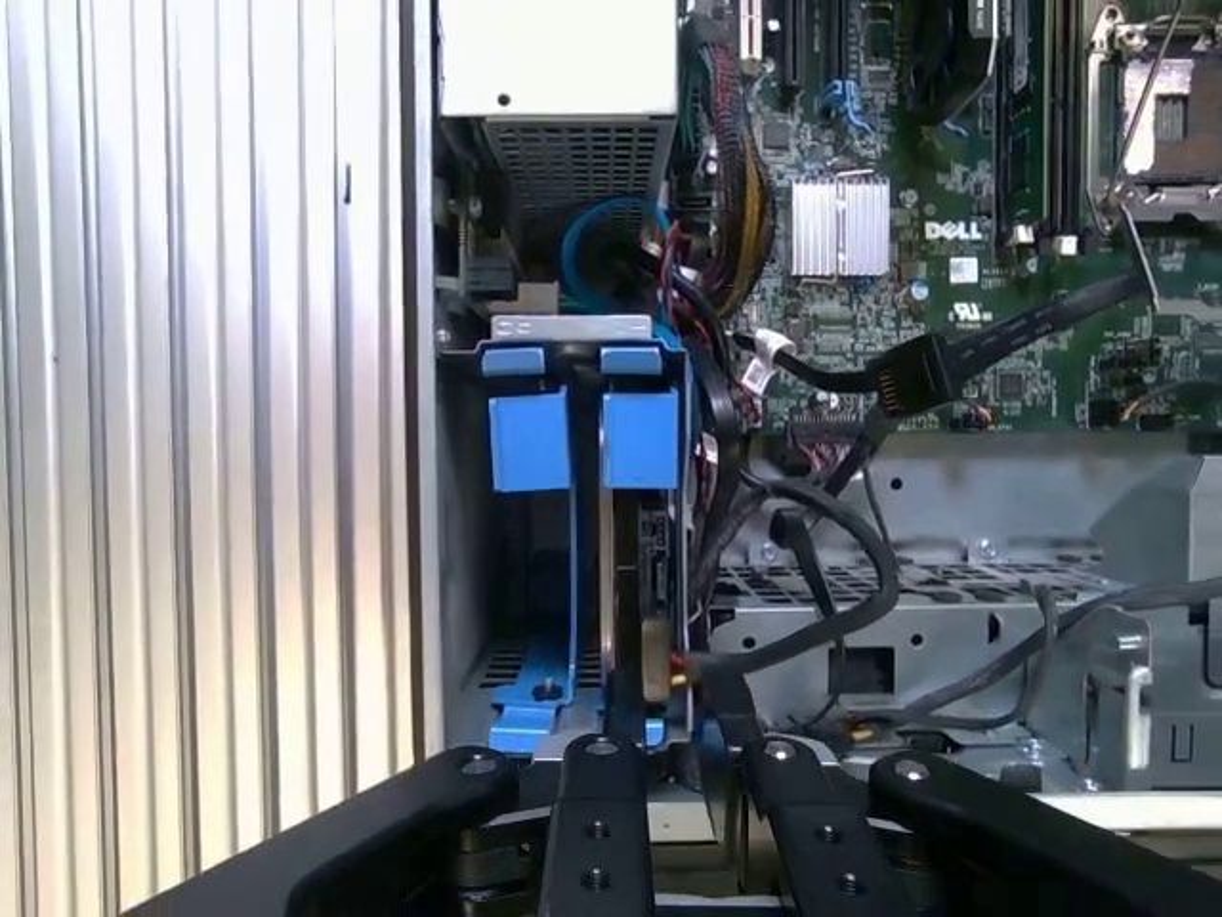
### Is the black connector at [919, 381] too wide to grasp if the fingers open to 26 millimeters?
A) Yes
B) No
B

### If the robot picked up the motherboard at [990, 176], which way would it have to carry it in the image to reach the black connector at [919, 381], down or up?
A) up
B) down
B

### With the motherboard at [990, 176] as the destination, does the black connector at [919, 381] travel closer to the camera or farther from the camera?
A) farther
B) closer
A

